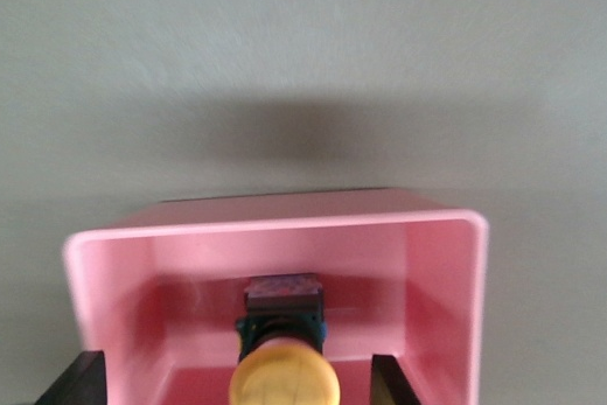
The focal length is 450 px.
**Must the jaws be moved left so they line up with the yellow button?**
No

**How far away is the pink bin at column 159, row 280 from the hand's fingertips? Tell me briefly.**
Close to 3.7 inches.

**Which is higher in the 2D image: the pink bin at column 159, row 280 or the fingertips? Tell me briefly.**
In the 2D image, the pink bin at column 159, row 280 appears higher than the fingertips.

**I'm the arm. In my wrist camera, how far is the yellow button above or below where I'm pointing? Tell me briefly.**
I'd say 0.2 inches down.

